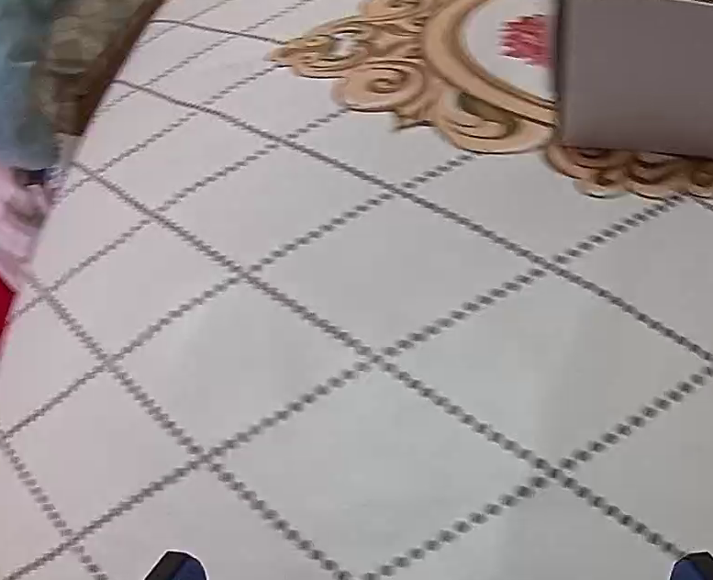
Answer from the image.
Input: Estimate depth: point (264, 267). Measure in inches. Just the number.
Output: 8.0
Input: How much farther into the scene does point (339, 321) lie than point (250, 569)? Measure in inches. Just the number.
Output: 1.4
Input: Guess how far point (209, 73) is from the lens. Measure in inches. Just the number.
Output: 11.2
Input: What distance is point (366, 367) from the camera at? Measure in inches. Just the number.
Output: 6.8
